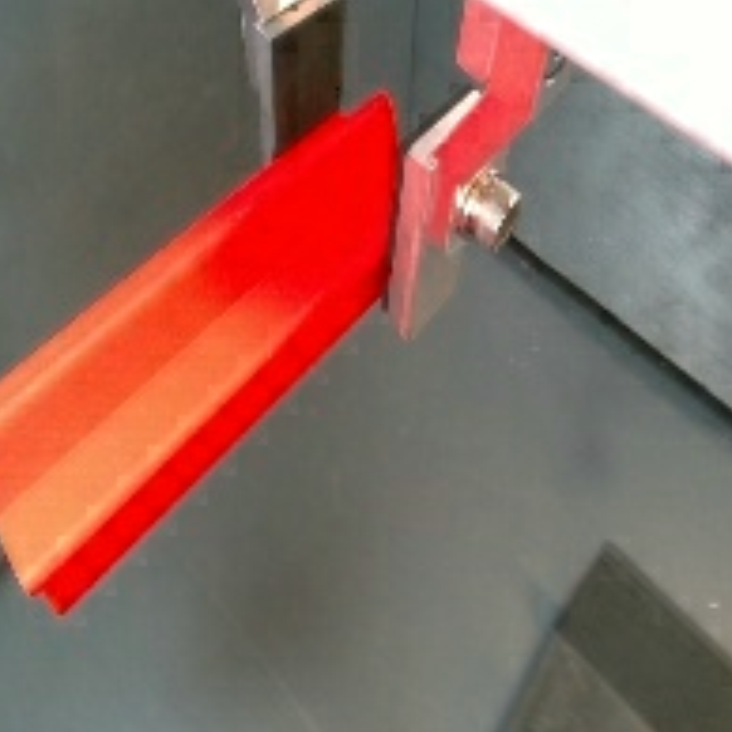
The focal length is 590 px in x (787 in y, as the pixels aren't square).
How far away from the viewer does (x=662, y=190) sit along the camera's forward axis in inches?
14.09

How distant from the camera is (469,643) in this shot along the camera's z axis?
0.940ft

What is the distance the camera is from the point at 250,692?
0.872 feet

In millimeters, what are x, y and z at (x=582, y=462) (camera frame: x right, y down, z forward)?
(119, 40, 336)

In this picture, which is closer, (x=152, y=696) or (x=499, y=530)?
(x=152, y=696)

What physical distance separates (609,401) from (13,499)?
12.86 inches

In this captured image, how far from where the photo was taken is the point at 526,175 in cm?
38.8

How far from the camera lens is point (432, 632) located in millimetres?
287

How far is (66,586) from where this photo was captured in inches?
3.87

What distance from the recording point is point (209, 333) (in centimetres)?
11.9

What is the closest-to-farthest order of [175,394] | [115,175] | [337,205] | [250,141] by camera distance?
[175,394] → [337,205] → [115,175] → [250,141]

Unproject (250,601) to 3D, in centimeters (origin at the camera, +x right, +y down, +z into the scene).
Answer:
(-5.6, 8.6, 28.3)

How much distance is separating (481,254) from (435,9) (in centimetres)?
13.2

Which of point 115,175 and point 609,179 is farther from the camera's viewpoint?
point 609,179

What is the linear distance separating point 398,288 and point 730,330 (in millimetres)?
287

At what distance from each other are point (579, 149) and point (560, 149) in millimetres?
11

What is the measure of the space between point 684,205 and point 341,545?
24.5cm

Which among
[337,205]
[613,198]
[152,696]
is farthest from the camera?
[613,198]

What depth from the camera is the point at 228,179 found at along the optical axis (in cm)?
33.0

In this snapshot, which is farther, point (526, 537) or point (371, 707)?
point (526, 537)

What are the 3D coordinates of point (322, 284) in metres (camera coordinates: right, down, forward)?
(-0.010, -0.013, 0.129)

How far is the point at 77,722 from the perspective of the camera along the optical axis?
0.826ft
